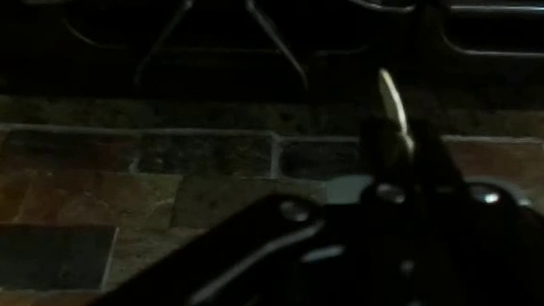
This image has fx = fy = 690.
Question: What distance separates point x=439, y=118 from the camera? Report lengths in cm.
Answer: 49.5 cm.

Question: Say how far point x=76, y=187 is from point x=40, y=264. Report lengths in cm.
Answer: 6.6 cm.

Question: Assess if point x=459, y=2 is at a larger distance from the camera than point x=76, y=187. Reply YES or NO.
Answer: NO.

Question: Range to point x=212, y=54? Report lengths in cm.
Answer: 43.0 cm.

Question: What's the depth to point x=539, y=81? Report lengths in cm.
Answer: 44.9 cm.

